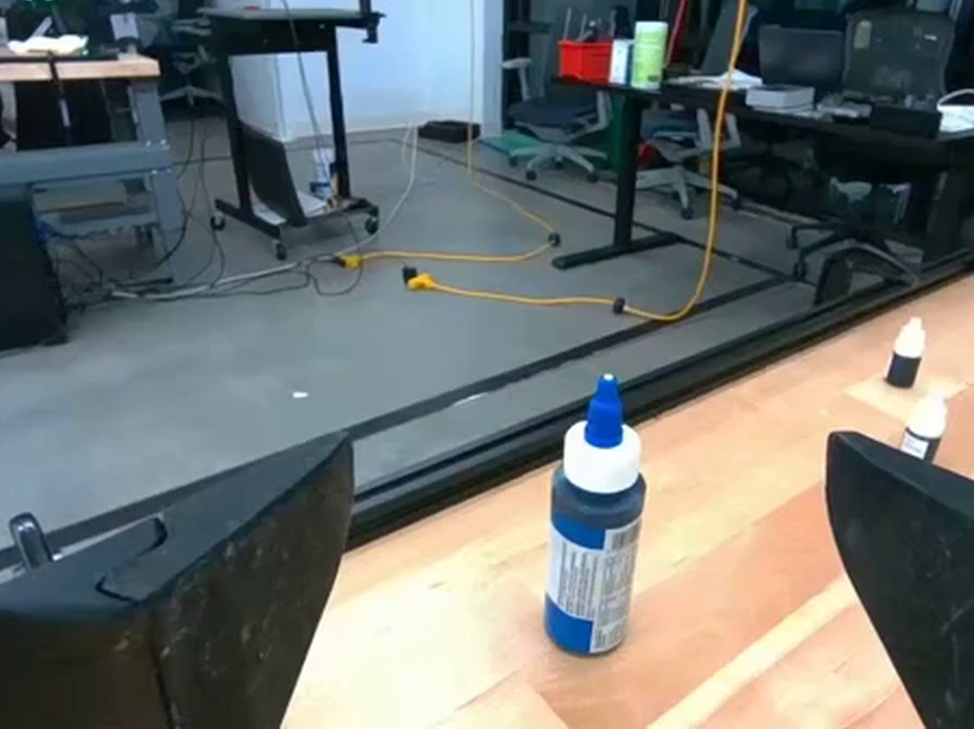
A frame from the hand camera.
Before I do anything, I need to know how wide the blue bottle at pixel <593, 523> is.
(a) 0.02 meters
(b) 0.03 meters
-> b
